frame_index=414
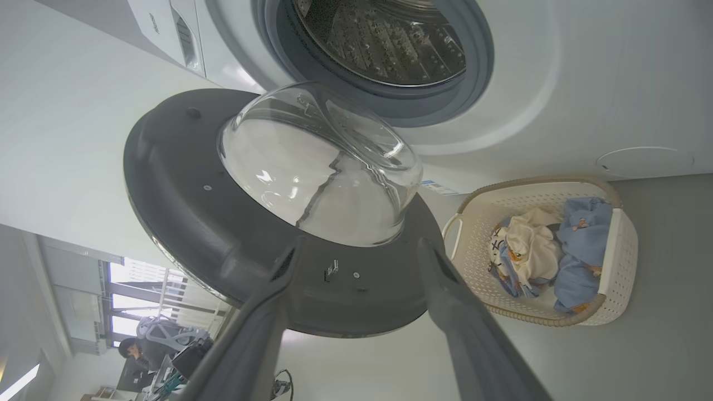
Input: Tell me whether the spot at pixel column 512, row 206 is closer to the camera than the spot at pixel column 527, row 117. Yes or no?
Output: no
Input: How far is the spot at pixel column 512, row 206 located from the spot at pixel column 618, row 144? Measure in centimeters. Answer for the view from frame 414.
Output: around 22.5 cm
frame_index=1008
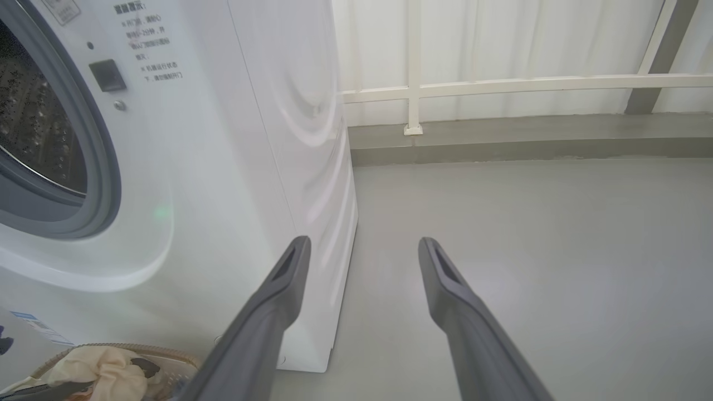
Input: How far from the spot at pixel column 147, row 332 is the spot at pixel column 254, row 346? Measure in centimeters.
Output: around 49.2 cm
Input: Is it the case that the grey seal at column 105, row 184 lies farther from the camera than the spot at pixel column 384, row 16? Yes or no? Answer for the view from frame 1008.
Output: no
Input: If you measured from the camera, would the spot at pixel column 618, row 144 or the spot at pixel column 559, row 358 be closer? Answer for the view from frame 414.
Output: the spot at pixel column 618, row 144
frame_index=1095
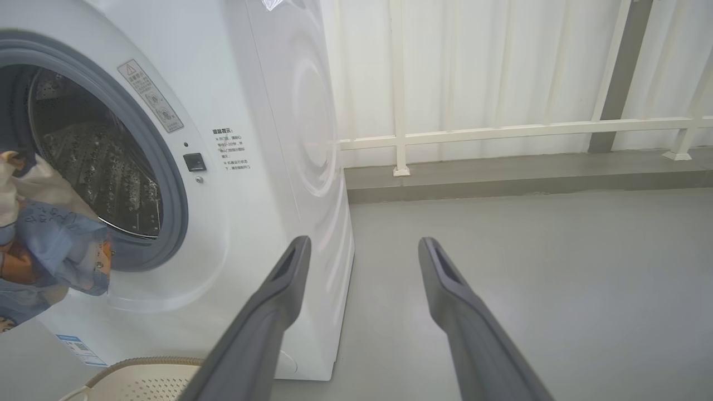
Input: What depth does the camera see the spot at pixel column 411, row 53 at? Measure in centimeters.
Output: around 105.9 cm
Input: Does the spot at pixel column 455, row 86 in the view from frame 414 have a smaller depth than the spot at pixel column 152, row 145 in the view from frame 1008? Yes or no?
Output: no
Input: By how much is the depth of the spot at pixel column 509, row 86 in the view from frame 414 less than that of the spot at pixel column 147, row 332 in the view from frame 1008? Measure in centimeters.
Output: 7.1 cm
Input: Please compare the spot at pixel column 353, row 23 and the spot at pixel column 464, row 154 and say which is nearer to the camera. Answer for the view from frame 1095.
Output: the spot at pixel column 353, row 23
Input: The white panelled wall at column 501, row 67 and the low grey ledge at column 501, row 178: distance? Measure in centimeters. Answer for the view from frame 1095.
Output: around 42.5 cm
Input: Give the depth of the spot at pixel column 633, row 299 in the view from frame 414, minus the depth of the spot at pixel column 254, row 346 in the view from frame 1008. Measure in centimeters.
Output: 33.9 cm
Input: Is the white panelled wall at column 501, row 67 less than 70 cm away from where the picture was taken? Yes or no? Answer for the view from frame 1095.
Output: no
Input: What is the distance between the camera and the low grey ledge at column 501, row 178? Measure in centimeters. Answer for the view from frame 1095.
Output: around 109.9 cm
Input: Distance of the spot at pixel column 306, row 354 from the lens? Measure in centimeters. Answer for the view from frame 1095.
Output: around 48.5 cm
